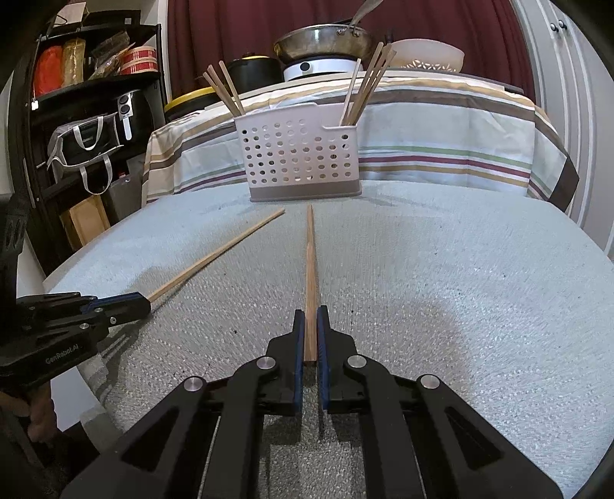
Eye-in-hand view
lens-to-point (190,301) distance:
17.5 cm
distance from camera to point (482,175):
37.9 cm
depth to point (429,201):
29.2 cm
closer: point (368,365) or point (265,274):
Point (368,365)
